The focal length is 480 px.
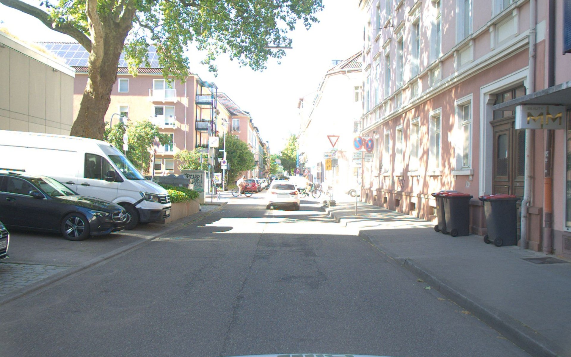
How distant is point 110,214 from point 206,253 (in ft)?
9.63

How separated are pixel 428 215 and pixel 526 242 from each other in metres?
6.96

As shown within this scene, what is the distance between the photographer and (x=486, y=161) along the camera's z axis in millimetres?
12329

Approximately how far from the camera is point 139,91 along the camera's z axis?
174 ft

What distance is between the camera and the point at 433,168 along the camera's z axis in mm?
16752

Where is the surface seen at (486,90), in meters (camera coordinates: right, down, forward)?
(4.99, -2.05, 12.23)

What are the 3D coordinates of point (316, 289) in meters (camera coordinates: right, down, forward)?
(0.39, 1.59, 7.06)

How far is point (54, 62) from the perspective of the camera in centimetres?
2578

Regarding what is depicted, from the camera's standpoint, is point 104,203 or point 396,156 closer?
point 104,203

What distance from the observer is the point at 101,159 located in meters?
14.2

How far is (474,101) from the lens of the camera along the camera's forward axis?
13.4m

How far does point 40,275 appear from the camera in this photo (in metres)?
7.75

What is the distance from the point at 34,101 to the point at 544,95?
23.4 m

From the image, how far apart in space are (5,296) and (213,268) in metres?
3.16

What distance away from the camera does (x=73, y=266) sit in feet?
28.2

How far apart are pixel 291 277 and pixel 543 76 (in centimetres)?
633

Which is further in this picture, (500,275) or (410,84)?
(410,84)

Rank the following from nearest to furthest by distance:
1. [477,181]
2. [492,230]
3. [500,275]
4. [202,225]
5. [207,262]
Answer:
[500,275] → [207,262] → [492,230] → [477,181] → [202,225]

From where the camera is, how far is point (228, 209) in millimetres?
25709

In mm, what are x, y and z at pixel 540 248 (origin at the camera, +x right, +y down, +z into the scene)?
(4922, 1370, 9430)

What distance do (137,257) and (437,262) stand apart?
5945 mm

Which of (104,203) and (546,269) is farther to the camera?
(104,203)

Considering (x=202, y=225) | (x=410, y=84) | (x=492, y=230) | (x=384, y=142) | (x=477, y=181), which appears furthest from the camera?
(x=384, y=142)
